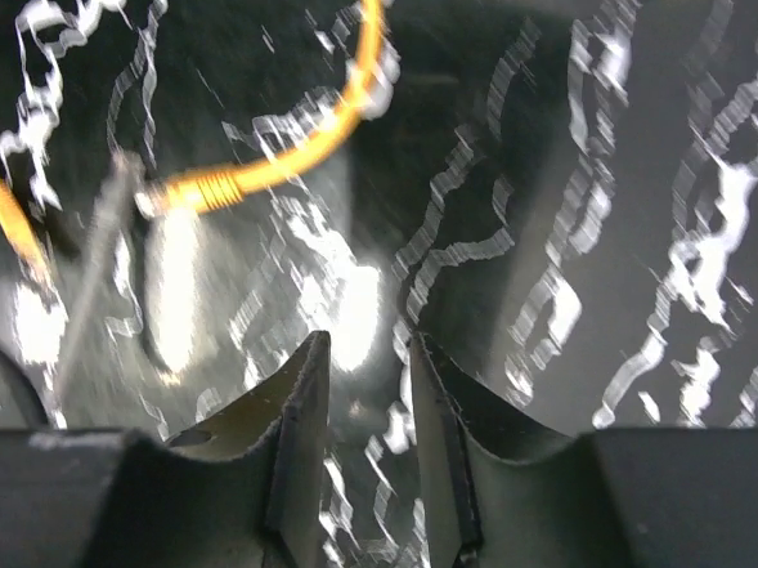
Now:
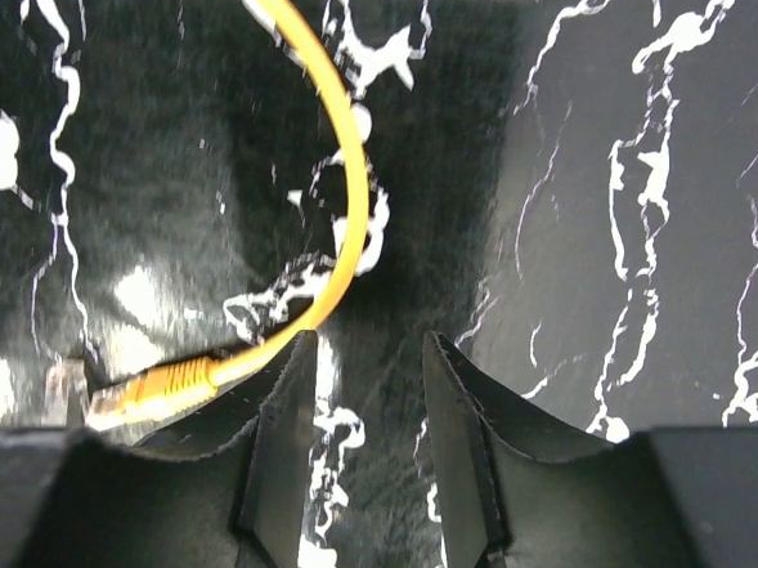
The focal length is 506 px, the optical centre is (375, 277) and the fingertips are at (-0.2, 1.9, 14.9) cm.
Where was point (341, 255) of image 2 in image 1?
[348, 92]
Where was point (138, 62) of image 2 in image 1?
out of view
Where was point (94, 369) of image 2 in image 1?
[148, 164]
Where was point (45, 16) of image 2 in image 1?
out of view
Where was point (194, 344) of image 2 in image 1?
[226, 152]
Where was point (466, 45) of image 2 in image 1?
out of view
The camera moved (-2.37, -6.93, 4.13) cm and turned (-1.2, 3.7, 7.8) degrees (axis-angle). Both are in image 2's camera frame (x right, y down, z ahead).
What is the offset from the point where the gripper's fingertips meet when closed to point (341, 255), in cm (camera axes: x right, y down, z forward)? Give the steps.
Same point in image 1: (348, 92)
Lens distortion: small
Corrected for the turn = (348, 92) rotated by (1.2, -3.7, -7.8) degrees = (289, 86)
Parallax in y = 86 − 255 = -169 px
Pixels from centre = 86 − 277 = -191 px
Depth = (focal length × move down − pixels from centre × move ahead) / parallax = (506 × (-6.93) − (-191) × 4.13) / (-169) = (-3506.58 − (-788.83)) / (-169) = -2717.75 / (-169) = 16.1 cm
Right of the camera = (x − centre x) × depth / focal length = (341 − 375) × 16.1 / 506 = -1.1 cm
Down from the camera = (y − centre y) × depth / focal length = (255 − 277) × 16.1 / 506 = -0.7 cm
Offset = (right, down, depth) − fingertips = (-1.1, -0.7, 16.1) − (-0.2, 1.9, 14.9) = (-0.9, -2.6, 1.2) cm
Would the fingertips close on that exact spot? no
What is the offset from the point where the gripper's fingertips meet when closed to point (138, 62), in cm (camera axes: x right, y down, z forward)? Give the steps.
Same point in image 1: out of view, so can't triangulate
Depth by eye ≈ 13.6 cm
Right of the camera = (x − centre x) × depth / focal length = (138 − 375) × 13.6 / 506 = -6.4 cm
Down from the camera = (y − centre y) × depth / focal length = (62 − 277) × 13.6 / 506 = -5.8 cm
Offset = (right, down, depth) − fingertips = (-6.4, -5.8, 13.6) − (-0.2, 1.9, 14.9) = (-6.2, -7.7, -1.3) cm
Would the fingertips close on that exact spot? no
